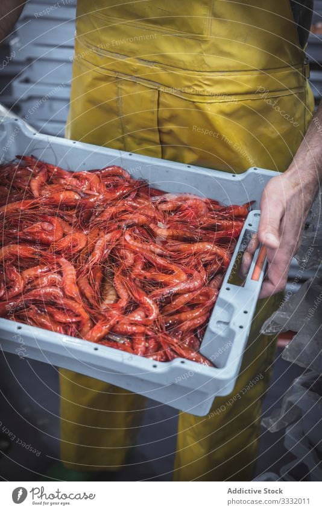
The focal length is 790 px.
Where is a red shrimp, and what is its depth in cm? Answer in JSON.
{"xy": [183, 350], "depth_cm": 110.3}
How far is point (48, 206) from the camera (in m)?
1.311
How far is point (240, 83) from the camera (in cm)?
132.5
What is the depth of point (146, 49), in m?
1.333
